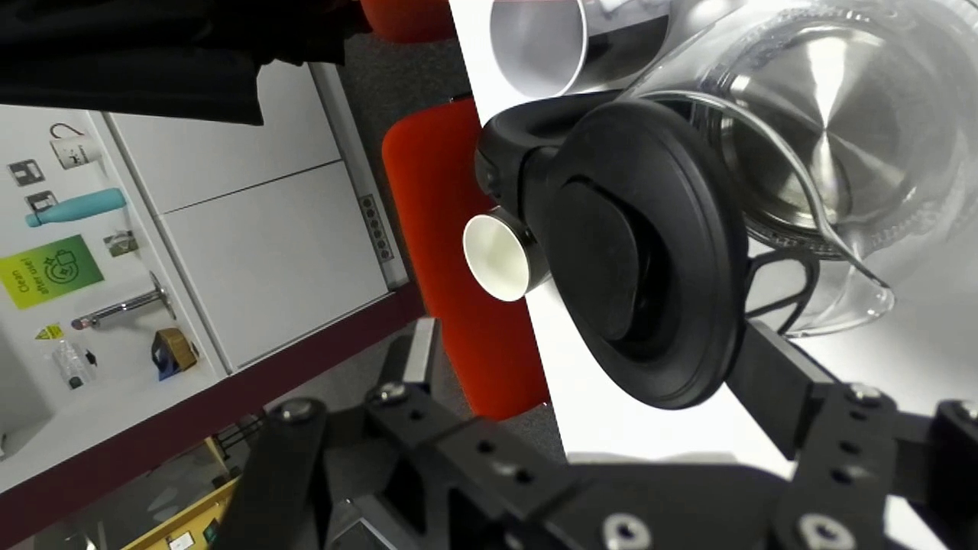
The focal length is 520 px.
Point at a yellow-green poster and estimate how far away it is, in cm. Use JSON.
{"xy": [53, 272], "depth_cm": 195.4}
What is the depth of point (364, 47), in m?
1.92
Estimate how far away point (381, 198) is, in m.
2.24
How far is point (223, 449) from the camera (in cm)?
569.0
